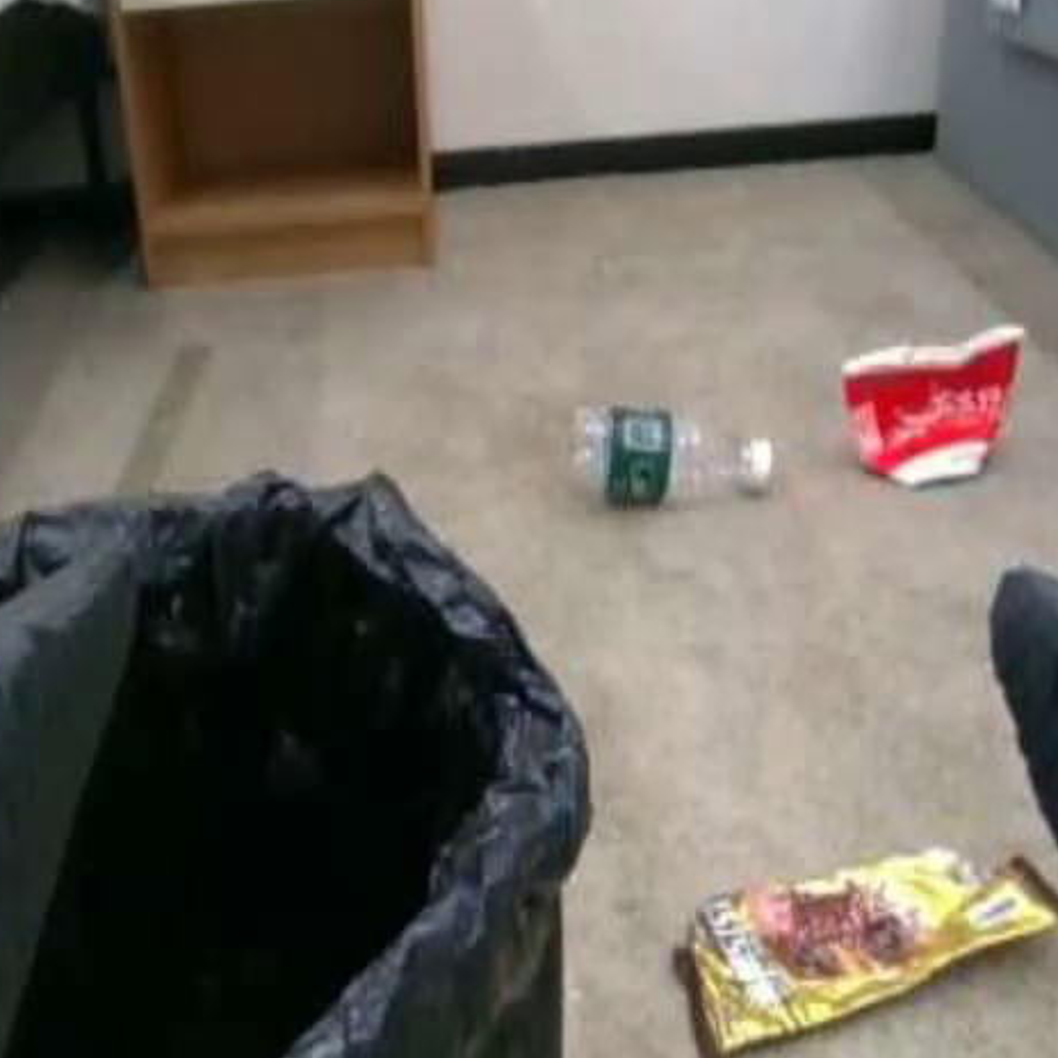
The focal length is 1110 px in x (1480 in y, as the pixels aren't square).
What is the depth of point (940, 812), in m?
0.689
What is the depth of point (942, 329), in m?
1.257
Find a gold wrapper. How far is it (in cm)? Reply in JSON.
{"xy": [867, 929], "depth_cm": 61.1}
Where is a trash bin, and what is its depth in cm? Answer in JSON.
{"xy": [297, 965], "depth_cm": 43.6}
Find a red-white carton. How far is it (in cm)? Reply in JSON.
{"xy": [933, 404], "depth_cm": 100.3}
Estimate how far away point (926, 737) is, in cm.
74.1
